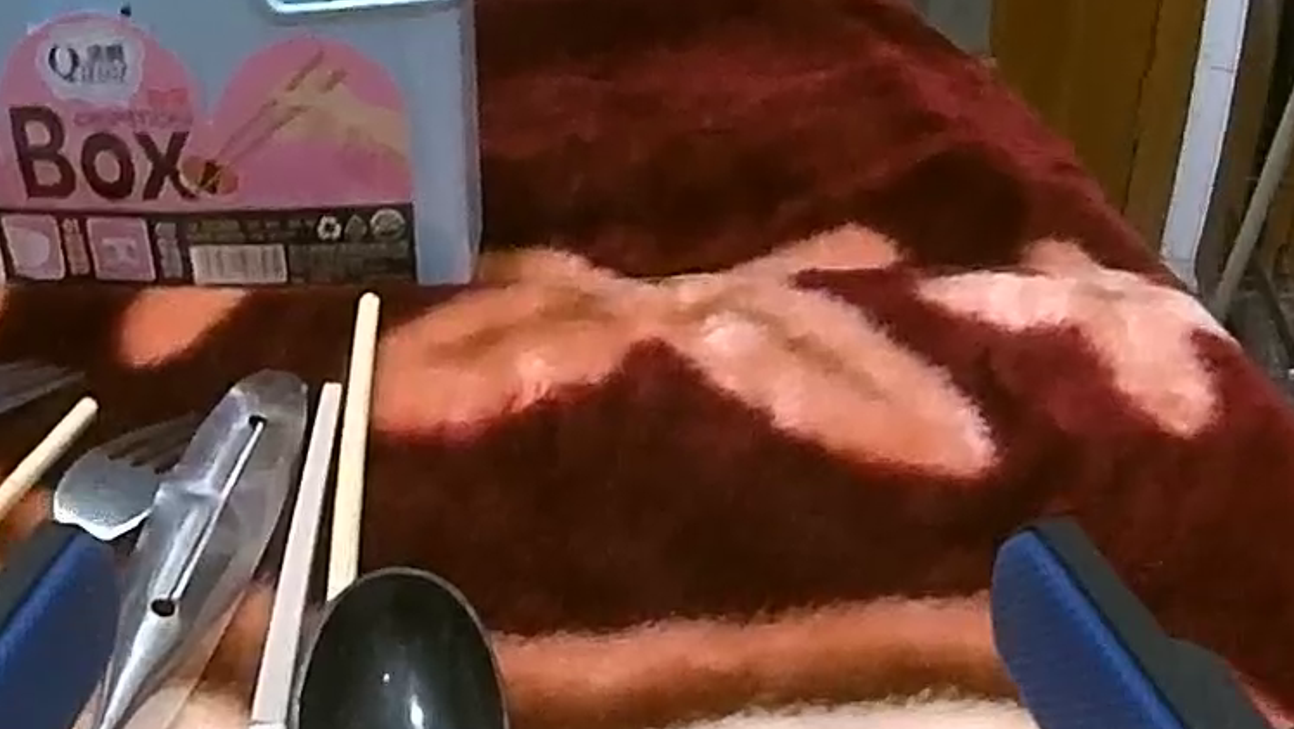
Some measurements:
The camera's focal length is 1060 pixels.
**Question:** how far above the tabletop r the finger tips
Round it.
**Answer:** approximately 4 cm

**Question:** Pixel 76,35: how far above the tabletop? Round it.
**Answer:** approximately 7 cm

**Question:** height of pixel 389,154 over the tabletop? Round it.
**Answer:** approximately 3 cm

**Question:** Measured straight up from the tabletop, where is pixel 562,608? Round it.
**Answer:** approximately 0 cm

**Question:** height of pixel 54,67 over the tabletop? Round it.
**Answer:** approximately 6 cm

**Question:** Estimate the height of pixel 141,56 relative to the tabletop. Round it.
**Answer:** approximately 6 cm

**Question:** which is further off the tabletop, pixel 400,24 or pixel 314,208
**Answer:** pixel 400,24

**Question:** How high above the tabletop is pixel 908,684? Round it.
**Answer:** approximately 0 cm

